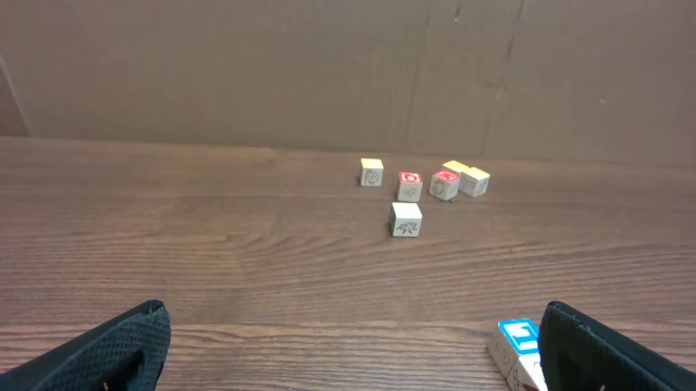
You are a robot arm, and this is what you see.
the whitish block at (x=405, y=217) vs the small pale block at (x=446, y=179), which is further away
I think the small pale block.
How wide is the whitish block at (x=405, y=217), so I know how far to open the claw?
Roughly 35 mm.
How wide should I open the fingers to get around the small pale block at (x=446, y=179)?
Best guess: 37 mm.
